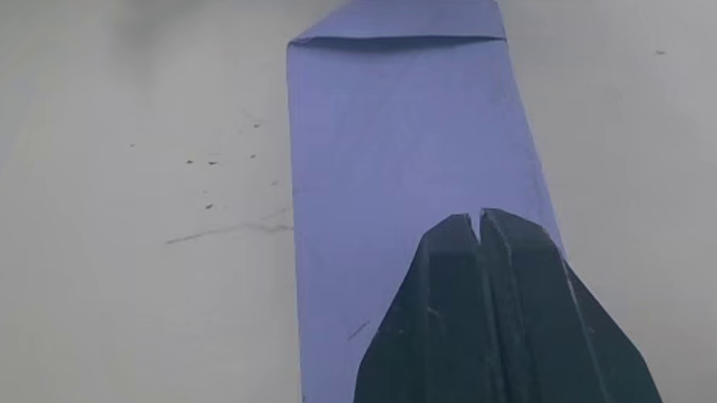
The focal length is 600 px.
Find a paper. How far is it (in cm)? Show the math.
Pixel: (408, 130)
Endpoints: (294, 208), (546, 195)
Size in pixels = √((546 − 294)² + (208 − 195)²) = 252 px
True size ≈ 4.9 cm
Distance from the camera = focal length × true size ÷ size in pixels = 600 × 4.9 ÷ 252 = 11.7 cm
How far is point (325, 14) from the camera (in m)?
0.142
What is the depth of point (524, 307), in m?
0.068
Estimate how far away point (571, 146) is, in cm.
12.5
